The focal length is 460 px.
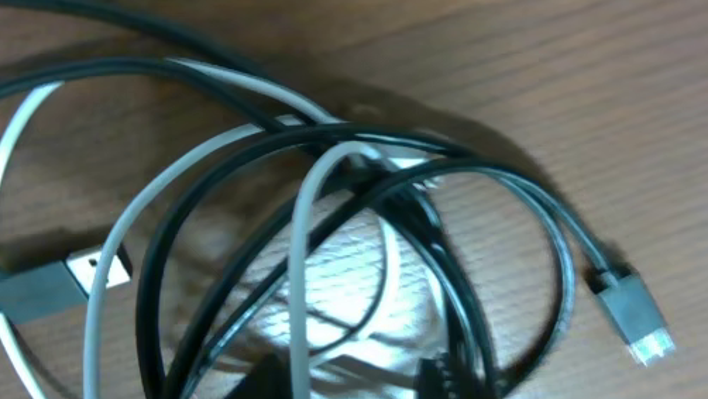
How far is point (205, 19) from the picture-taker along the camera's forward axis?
0.123 m

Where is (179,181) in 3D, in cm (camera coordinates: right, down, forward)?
(-4.9, -0.5, 13.1)

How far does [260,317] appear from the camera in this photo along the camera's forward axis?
0.463 ft

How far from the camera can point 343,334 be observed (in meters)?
0.146

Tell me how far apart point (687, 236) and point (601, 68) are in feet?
0.220

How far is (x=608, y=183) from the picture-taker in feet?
0.480

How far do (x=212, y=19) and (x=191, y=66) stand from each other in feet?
0.048

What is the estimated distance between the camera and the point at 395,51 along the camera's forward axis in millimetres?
131

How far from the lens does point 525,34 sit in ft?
0.439

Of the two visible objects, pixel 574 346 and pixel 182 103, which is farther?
pixel 574 346

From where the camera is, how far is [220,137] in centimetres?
12.6

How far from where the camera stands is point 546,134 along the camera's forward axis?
14.0 cm

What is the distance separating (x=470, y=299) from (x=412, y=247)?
0.024 meters

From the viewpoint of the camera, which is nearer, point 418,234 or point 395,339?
point 418,234

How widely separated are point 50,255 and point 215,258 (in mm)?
46

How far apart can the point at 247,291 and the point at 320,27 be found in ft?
0.260

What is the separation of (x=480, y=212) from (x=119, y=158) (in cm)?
10.7

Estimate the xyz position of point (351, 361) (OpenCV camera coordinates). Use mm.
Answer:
(-1, 53, 148)

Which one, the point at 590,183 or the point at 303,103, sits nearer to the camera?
the point at 303,103

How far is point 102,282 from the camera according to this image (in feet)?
0.409

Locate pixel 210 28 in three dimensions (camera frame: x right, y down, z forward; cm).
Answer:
(-3.8, -4.5, 12.4)
